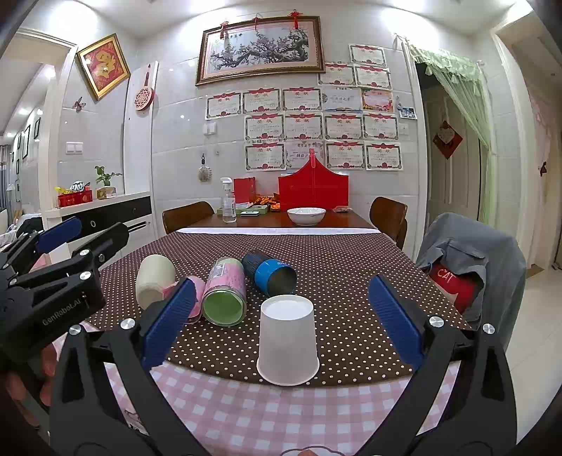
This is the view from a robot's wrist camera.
Quick one: depth of the white bowl at pixel (306,216)? I need it in m.
about 0.89m
At what distance from the camera does pixel (128,273) appear? I need it in m.
about 0.45m
Please report the distance between the lens and pixel (342,254). I need it in m.
about 0.57m
Work out how far the red box at pixel (313,189) is from the camera's viewpoint. I need it in m.
about 1.25m
I want the one farther from the camera, the spray bottle at pixel (228,202) or the white paper cup at pixel (288,342).
the spray bottle
For this image, determine the depth of the brown dotted cloth at pixel (351,281). I need it in m.
about 0.43m
